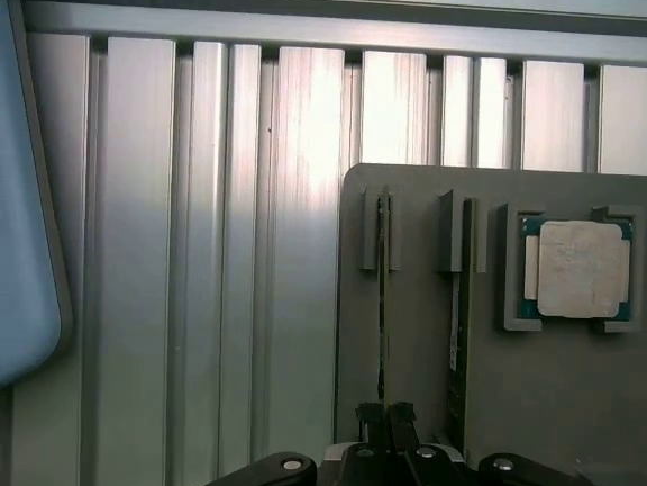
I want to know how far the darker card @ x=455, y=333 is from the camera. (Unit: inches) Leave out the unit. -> 7.9
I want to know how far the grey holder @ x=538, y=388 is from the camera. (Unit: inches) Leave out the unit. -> 8.3
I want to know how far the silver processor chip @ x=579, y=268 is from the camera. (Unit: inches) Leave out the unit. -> 7.8
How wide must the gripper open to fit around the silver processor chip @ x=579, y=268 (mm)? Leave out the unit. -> 39
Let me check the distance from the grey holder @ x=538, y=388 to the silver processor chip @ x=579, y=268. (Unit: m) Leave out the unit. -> 0.060
